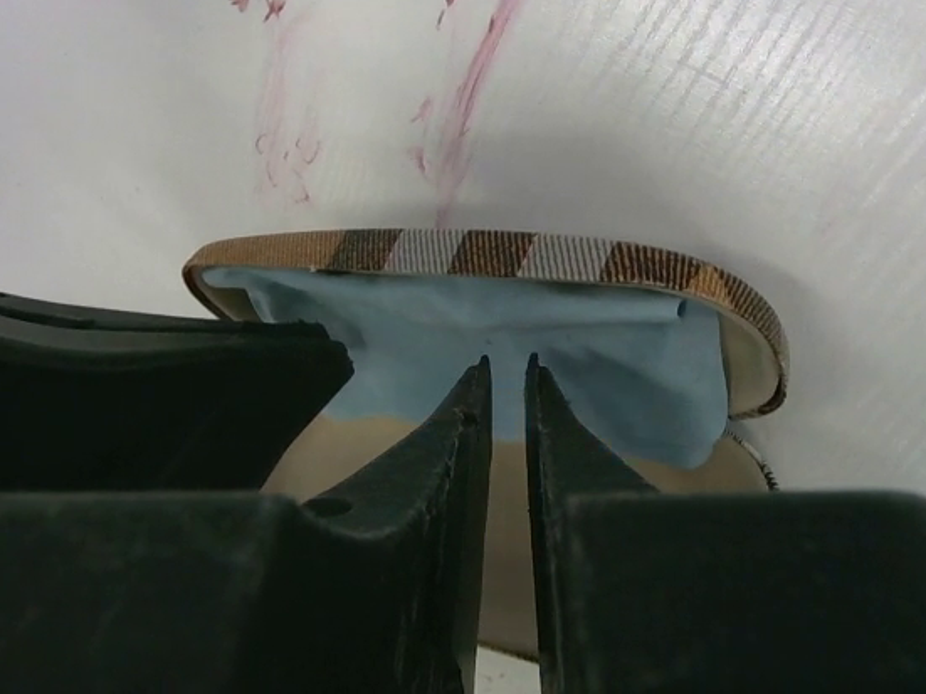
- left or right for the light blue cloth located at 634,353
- Right
